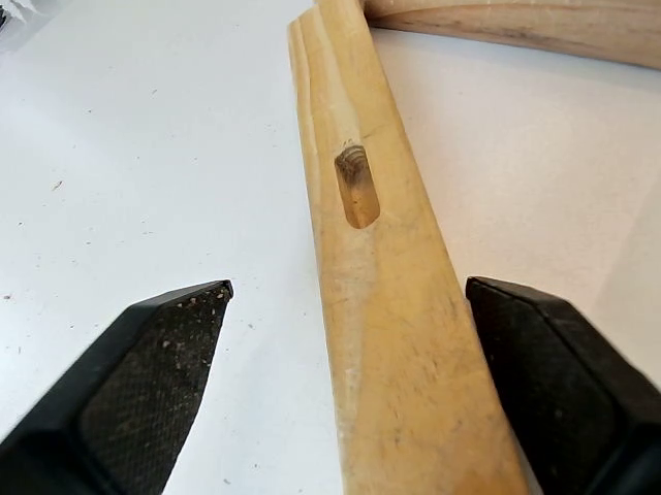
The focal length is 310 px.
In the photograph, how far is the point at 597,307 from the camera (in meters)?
0.094

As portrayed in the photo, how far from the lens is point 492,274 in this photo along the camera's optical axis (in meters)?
0.105

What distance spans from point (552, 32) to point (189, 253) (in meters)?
0.181

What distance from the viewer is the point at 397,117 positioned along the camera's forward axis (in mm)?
106

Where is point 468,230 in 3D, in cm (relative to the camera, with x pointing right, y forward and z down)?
(4.7, 11.3, -1.3)

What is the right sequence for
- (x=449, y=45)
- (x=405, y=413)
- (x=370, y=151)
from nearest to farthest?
(x=405, y=413), (x=370, y=151), (x=449, y=45)

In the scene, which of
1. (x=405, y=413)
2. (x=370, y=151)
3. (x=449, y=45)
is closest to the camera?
(x=405, y=413)

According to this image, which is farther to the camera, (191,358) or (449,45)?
(449,45)

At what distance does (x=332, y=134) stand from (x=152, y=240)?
0.343 feet

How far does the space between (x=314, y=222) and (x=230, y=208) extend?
6.7 centimetres

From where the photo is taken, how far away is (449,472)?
0.061 m

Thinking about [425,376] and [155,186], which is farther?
[155,186]

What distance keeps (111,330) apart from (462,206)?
0.370ft

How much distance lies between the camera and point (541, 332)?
0.065 metres

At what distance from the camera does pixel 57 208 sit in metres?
0.185

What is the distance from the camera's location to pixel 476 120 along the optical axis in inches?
5.14

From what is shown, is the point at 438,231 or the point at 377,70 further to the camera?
the point at 377,70

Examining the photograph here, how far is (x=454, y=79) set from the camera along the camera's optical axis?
0.465ft

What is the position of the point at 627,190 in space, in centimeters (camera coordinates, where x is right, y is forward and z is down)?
(9.7, 10.5, -2.6)

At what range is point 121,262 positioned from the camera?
154 millimetres

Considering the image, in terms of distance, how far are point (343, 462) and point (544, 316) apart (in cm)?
5.3

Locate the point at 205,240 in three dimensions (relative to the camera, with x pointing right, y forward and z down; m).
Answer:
(-0.062, 0.145, -0.012)

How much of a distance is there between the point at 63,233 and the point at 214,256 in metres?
0.105
